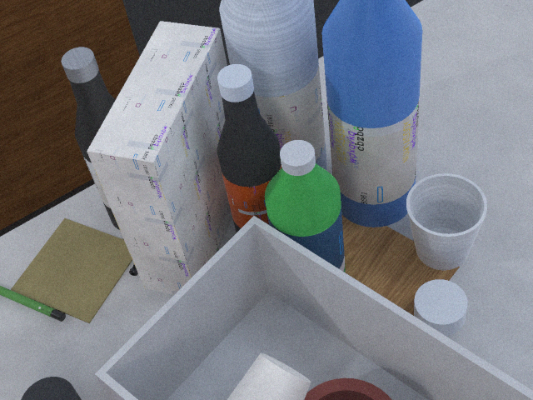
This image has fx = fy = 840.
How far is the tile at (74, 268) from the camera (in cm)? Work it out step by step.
Real size ≈ 10.1 cm
Endpoints: (50, 306), (100, 231)
Size in the image = sqrt((100 - 50)^2 + (306 - 231)^2) = 90 px
Distance = focal length * real size / size in the image = 840 * 10.1 / 90 = 94.3 cm
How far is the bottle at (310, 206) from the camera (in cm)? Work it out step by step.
Real size ≈ 6.8 cm
Endpoints: (266, 209), (341, 204)
Size in the image = sqrt((341 - 266)^2 + (209 - 204)^2) = 75 px
Distance = focal length * real size / size in the image = 840 * 6.8 / 75 = 76.2 cm
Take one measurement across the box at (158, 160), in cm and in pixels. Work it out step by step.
Real size ≈ 26.5 cm
Endpoints: (154, 31), (163, 292)
Size in the image = sqrt((163 - 154)^2 + (292 - 31)^2) = 261 px
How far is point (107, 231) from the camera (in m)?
0.930
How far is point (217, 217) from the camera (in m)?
0.872
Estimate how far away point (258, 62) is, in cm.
77.7
